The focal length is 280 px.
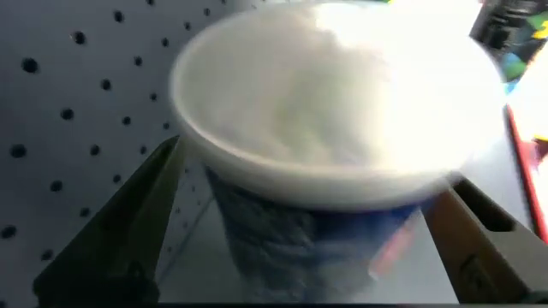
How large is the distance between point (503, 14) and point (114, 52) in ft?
1.004

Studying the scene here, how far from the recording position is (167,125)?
0.688 feet

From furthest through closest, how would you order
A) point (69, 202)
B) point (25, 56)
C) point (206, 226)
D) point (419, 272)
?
point (206, 226) → point (419, 272) → point (69, 202) → point (25, 56)

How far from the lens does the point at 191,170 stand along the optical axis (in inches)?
9.75

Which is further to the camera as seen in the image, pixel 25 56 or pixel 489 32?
pixel 489 32

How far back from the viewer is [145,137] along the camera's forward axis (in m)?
0.191

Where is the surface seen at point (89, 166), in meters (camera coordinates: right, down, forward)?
(-0.104, 0.004, 0.157)

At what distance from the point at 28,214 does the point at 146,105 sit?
8.9 cm

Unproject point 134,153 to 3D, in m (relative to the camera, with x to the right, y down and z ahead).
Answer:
(-0.092, -0.004, 0.185)

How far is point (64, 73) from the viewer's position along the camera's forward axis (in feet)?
0.441

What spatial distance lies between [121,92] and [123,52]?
0.023 meters

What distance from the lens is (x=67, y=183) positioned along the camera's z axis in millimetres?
147

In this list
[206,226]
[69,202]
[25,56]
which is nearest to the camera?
[25,56]

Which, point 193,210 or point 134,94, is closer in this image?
point 134,94

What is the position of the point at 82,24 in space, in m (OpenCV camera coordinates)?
(-0.095, -0.068, 0.137)

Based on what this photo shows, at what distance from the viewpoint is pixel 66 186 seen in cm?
14.7

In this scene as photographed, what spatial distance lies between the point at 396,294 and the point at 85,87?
0.249 metres

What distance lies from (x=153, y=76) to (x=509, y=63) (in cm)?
30.5

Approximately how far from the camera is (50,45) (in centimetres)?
12.7

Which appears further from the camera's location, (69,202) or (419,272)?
(419,272)

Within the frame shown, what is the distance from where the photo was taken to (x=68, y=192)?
0.149m

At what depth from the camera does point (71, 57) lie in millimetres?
136
